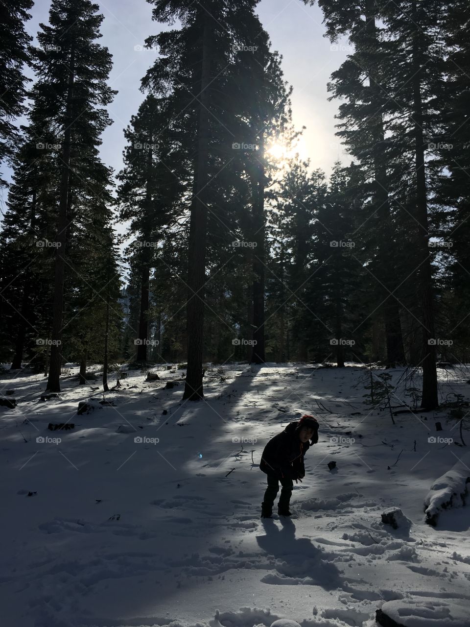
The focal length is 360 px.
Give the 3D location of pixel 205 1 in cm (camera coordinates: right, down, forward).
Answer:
(-109, -1152, 1328)

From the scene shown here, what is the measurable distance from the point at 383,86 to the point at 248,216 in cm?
703

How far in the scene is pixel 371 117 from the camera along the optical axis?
1108 cm

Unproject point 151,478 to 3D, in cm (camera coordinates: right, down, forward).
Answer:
(-158, 313, 682)

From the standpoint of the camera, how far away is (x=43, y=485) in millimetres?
6316

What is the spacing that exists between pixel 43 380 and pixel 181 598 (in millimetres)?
20582

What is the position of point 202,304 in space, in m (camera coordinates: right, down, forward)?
(-1.20, -0.32, 13.49)

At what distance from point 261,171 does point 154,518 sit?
21.2m

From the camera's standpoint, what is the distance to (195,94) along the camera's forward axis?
14.0 metres

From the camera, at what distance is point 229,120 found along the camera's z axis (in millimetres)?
14422

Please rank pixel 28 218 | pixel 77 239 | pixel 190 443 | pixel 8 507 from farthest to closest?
pixel 28 218 > pixel 77 239 > pixel 190 443 > pixel 8 507

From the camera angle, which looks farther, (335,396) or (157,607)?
(335,396)

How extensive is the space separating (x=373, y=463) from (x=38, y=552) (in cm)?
588

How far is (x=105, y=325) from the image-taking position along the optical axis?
17.8 metres

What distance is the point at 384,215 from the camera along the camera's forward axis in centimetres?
1092

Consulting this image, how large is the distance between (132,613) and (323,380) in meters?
14.0

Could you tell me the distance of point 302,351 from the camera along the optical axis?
3659 centimetres

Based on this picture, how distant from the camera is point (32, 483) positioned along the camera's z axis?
6.36 meters

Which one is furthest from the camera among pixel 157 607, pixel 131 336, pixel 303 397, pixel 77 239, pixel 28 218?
pixel 131 336

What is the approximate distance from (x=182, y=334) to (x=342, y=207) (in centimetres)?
1252

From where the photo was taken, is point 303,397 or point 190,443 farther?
point 303,397

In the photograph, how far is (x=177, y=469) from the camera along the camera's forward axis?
7.38 m

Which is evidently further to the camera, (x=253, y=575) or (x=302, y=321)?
(x=302, y=321)
